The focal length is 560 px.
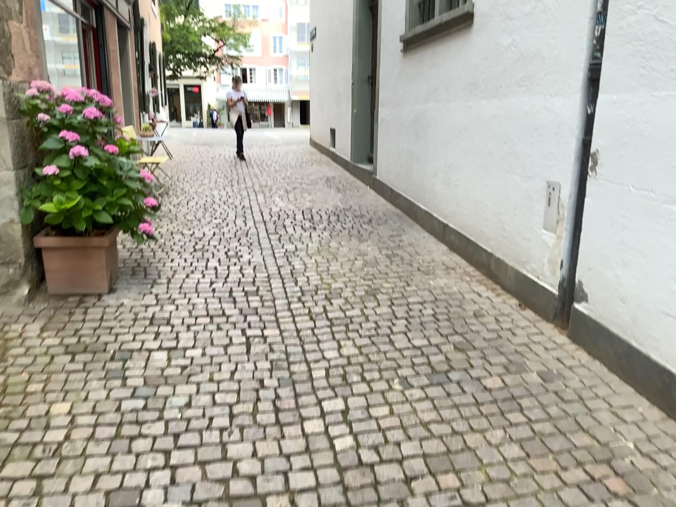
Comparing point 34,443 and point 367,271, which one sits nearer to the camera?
point 34,443

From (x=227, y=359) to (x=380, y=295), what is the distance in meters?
1.25

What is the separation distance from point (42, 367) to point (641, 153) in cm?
300

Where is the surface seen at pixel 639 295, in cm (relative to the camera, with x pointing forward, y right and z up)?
(254, 139, -19)

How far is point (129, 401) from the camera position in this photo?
2.51 m

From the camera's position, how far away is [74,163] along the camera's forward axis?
338 centimetres

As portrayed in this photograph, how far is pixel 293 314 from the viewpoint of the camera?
3529 millimetres

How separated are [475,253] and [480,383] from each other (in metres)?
1.79

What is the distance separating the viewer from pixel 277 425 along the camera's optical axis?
2.39 m

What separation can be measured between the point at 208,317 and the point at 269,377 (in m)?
0.85

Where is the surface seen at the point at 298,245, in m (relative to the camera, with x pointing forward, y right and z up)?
(4.93, -0.30, 0.07)

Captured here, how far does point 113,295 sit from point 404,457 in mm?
2362

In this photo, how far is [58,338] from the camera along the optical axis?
10.1 ft

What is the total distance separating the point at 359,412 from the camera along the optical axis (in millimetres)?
2482

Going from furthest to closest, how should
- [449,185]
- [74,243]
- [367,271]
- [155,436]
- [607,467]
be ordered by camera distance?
[449,185] > [367,271] > [74,243] > [155,436] > [607,467]

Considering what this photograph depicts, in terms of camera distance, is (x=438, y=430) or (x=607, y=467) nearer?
(x=607, y=467)

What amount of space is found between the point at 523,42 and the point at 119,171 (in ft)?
8.82

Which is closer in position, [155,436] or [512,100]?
[155,436]

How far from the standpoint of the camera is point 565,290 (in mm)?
3113

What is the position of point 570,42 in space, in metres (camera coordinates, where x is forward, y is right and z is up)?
(3.01, 1.28, 1.14)

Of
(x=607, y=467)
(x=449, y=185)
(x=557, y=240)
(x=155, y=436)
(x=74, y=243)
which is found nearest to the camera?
(x=607, y=467)

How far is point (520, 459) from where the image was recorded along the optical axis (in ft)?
7.02

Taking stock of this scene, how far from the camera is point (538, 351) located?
2.96 m
